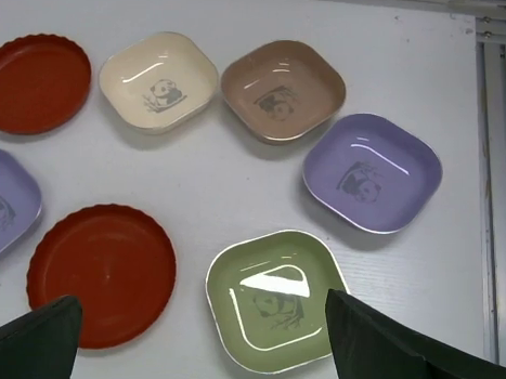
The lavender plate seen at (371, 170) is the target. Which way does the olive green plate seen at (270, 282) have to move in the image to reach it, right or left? right
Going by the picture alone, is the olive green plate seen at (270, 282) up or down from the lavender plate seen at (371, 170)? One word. down
